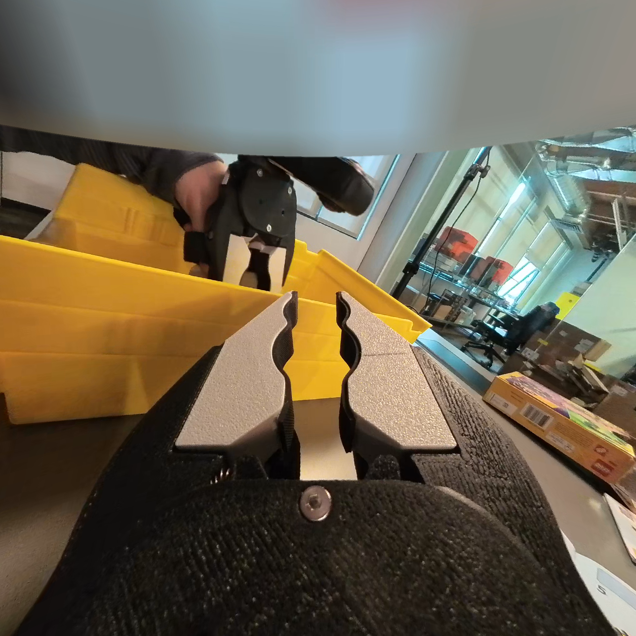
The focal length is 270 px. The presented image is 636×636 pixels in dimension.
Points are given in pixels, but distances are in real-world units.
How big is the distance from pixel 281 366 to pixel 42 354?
4.18 inches

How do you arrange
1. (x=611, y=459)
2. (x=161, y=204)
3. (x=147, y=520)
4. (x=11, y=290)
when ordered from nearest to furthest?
1. (x=147, y=520)
2. (x=11, y=290)
3. (x=161, y=204)
4. (x=611, y=459)

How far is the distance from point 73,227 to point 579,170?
5.16m

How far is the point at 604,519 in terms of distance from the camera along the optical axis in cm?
28.0

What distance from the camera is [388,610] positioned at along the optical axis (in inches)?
1.52

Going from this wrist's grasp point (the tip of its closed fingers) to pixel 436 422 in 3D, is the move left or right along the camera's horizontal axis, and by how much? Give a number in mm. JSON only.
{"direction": "right", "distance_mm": 31}

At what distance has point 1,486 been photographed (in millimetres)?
113

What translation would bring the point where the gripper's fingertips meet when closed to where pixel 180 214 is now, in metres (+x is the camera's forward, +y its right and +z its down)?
(0.103, -0.132, -0.086)

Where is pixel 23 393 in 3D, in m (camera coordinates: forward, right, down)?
(0.124, -0.137, 0.035)

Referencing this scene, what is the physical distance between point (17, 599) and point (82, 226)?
0.26 m

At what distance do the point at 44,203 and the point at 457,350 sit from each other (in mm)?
2792

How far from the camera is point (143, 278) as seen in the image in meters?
0.11

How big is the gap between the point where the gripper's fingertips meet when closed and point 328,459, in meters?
0.13

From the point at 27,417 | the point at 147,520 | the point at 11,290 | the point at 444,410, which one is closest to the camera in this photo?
the point at 147,520

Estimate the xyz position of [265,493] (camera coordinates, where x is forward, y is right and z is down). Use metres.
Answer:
(0.051, -0.010, 0.034)

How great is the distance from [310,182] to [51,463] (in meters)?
0.21

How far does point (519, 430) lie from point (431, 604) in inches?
18.18

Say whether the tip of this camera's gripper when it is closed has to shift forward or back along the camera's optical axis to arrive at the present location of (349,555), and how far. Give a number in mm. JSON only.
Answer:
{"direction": "back", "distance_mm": 110}

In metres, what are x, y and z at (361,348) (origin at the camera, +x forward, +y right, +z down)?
(0.094, 0.015, 0.011)

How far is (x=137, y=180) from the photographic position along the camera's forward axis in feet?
0.80

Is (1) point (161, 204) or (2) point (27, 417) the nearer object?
(2) point (27, 417)

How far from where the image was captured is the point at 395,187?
341.5 centimetres

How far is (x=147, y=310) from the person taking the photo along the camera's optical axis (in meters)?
0.12

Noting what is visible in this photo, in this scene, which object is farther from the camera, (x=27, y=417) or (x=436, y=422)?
(x=27, y=417)

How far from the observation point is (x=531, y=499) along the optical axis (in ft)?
0.18

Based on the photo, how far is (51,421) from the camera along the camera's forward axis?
140 millimetres

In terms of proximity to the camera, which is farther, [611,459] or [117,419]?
[611,459]
